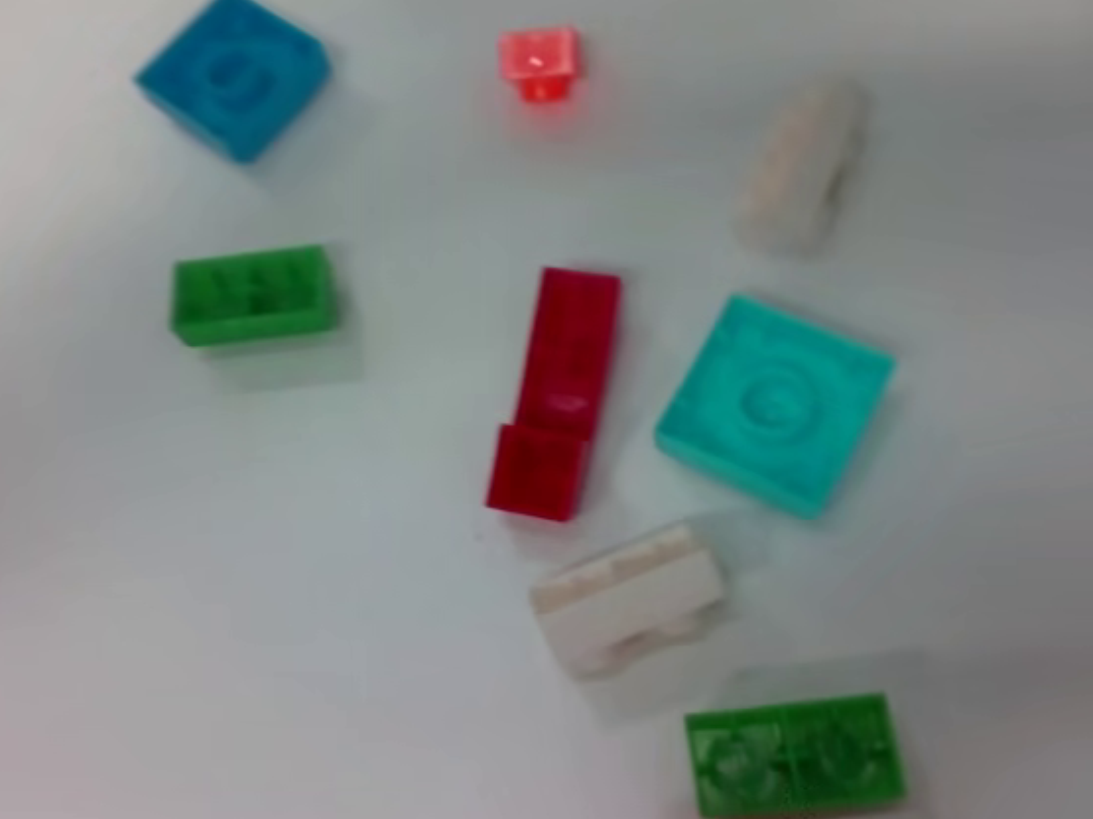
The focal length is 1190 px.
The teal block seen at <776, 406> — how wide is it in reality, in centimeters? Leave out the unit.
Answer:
3.2
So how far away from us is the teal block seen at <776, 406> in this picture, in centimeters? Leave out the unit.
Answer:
21.4
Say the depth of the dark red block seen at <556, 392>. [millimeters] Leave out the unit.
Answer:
224
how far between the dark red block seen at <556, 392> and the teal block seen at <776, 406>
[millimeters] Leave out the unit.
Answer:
40
